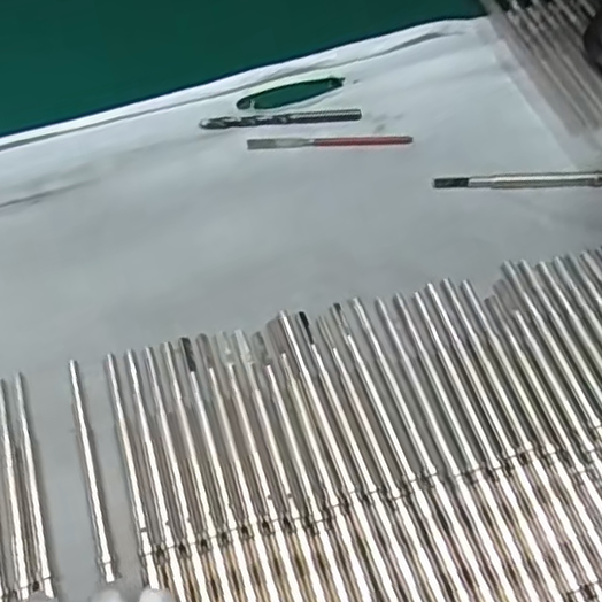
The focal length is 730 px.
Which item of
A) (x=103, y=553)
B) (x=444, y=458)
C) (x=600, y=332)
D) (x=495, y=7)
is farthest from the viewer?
(x=495, y=7)

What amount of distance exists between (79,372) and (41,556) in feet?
0.31

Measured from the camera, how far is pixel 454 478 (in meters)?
0.37

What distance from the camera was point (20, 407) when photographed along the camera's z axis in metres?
0.37

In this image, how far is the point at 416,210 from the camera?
0.46 meters

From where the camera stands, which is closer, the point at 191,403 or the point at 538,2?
the point at 191,403

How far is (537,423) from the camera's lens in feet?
1.26

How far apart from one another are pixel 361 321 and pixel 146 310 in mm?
120

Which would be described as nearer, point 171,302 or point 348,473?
point 348,473

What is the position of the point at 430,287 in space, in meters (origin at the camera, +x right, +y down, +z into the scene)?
(0.074, -0.008, 0.425)

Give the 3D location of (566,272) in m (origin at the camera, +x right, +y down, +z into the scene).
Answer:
(0.156, -0.017, 0.439)

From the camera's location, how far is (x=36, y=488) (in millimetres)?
349

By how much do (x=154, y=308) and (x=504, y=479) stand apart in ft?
0.67

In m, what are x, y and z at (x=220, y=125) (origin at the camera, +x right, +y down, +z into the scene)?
(-0.053, -0.115, 0.477)

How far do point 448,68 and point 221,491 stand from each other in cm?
34.3

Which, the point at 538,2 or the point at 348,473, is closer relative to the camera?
the point at 348,473

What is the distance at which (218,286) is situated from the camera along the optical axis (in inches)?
16.36

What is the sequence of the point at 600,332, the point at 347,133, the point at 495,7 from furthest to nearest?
the point at 495,7 → the point at 347,133 → the point at 600,332

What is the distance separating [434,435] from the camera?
14.93 inches

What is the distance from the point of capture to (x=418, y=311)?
1.367 ft

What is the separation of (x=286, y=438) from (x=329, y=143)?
20.4cm

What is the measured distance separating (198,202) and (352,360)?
0.14m

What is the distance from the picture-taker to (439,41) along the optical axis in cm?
53.9
